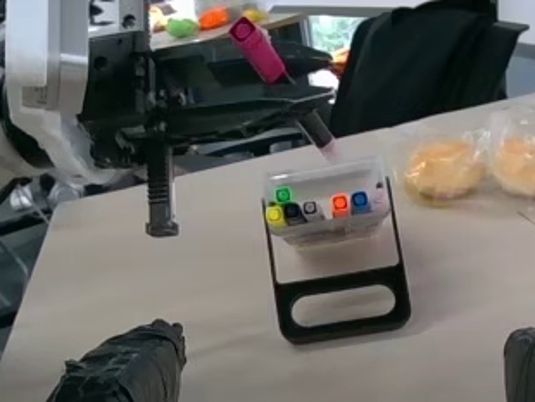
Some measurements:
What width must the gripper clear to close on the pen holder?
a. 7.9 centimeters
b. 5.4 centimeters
a.
